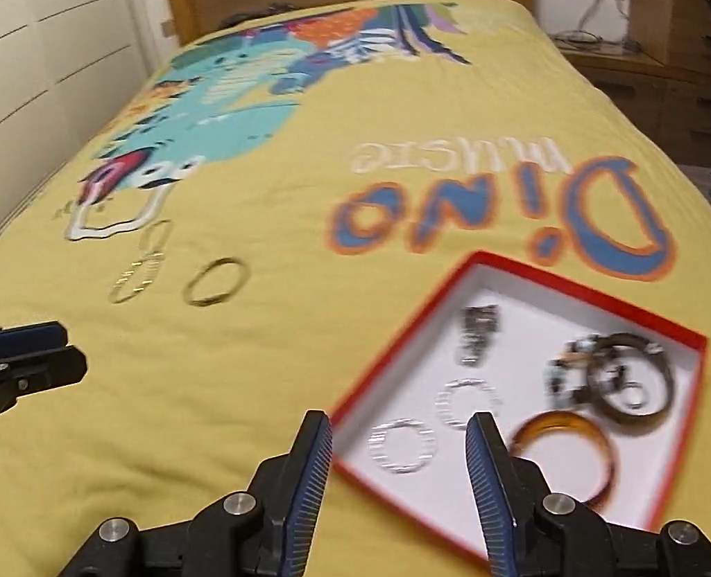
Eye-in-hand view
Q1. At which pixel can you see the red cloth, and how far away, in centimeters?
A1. This image doesn't seem to have a red cloth in it.

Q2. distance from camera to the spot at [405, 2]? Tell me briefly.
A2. 123.5 cm from the camera.

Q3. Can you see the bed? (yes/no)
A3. Yes

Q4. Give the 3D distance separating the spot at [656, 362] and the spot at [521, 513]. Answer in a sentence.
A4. That's roughly 26.5 cm.

